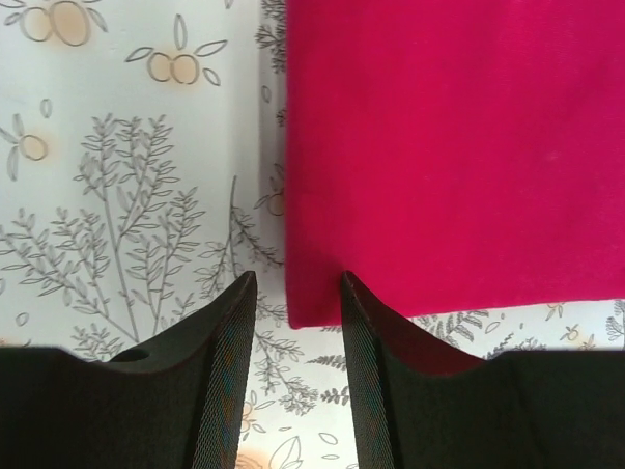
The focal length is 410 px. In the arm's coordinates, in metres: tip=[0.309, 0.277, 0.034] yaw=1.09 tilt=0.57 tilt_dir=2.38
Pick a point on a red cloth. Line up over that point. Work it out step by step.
Red cloth: pixel (460, 143)
Where the gripper would land: (291, 263)
Gap right in the picture ≈ 0.063 m
Gap up in the picture ≈ 0.046 m
Picture right, in the arm's axes = (cos(yaw), sin(yaw)) = (cos(1.09), sin(1.09)) = (0.462, 0.887)
Picture up, in the arm's axes = (-sin(yaw), cos(yaw)) = (-0.887, 0.462)
Move = gap right · picture right + gap up · picture up = 0.063 · (0.462, 0.887) + 0.046 · (-0.887, 0.462) = (-0.012, 0.077) m
Goal = tip + move = (0.309, 0.277) + (-0.012, 0.077) = (0.297, 0.354) m
Length of the move = √((-0.012)² + 0.077²) = 0.078 m
Lined up before the move (within 0.02 m)? 0.078 ≥ 0.02, so no
